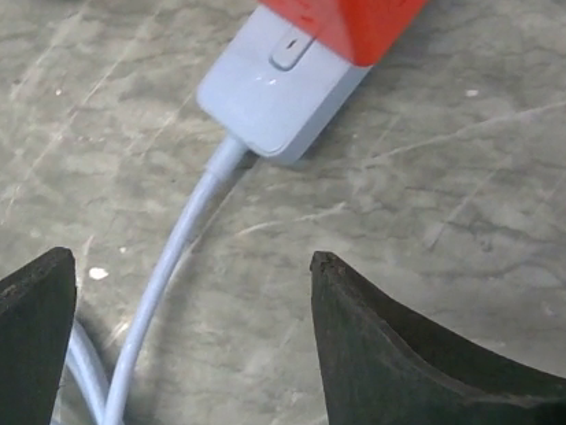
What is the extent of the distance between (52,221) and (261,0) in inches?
5.17

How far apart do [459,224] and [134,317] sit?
133 mm

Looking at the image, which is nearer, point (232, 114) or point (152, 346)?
point (232, 114)

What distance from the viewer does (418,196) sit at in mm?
245

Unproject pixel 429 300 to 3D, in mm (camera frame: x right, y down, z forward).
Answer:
(57, 35, 246)

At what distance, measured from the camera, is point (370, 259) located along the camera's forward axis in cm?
24.7

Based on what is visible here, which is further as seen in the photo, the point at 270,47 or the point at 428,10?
the point at 428,10

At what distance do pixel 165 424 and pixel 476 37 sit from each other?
0.204 m

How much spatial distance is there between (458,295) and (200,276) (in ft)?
0.341

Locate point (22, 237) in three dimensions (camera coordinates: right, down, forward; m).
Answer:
(-0.117, 0.012, 0.256)

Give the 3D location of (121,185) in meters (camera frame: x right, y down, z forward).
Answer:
(-0.071, -0.012, 0.253)

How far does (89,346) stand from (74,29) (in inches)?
5.45

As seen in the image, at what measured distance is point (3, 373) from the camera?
0.312ft

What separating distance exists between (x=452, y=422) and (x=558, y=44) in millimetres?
216

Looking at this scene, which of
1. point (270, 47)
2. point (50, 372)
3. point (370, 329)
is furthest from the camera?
point (270, 47)

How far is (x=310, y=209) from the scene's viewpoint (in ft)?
0.813

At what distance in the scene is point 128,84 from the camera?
9.89 inches

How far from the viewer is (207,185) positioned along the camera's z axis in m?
0.231

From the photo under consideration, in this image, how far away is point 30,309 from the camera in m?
0.109

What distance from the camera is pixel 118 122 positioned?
25.2cm

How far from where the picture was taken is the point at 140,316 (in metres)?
0.229

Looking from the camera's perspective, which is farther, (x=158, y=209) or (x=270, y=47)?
(x=158, y=209)

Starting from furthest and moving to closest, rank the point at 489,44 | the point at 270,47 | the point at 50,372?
the point at 489,44
the point at 270,47
the point at 50,372
